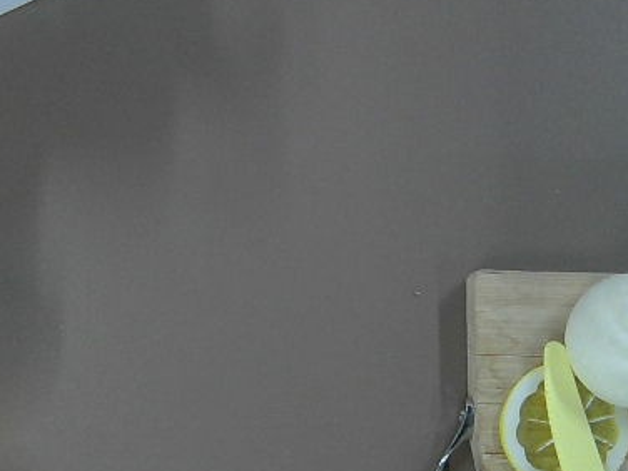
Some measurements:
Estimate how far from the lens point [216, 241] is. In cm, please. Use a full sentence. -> The camera is separated from point [216, 241] by 38.1 cm.
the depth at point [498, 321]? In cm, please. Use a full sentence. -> The scene depth at point [498, 321] is 36.4 cm.
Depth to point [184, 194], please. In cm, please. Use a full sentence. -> The distance between the camera and point [184, 194] comes out to 38.6 cm.
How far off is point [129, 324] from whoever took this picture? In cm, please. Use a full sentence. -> Point [129, 324] appears at a camera distance of 36.9 cm.
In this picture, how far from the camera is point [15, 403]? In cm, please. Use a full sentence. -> In this image, the depth of point [15, 403] is roughly 35.7 cm.
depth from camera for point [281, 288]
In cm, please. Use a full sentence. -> The depth of point [281, 288] is 37.8 cm.
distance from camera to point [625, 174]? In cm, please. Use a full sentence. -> The scene depth at point [625, 174] is 40.3 cm.
